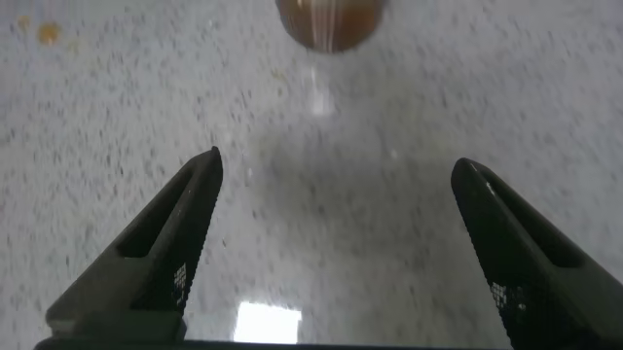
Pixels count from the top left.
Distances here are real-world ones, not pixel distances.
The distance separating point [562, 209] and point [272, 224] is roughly 18 cm.
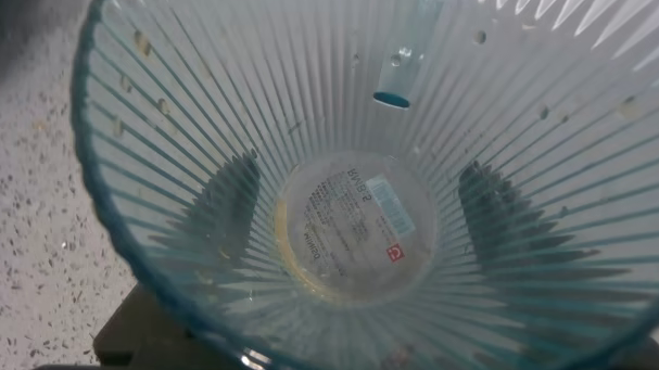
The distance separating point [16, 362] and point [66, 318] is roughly 3 cm.
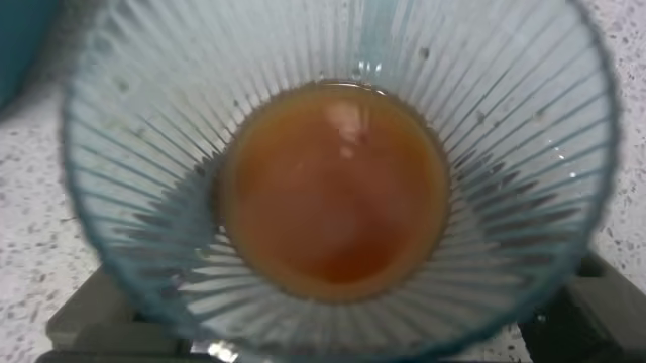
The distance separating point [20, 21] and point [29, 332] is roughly 14 cm.
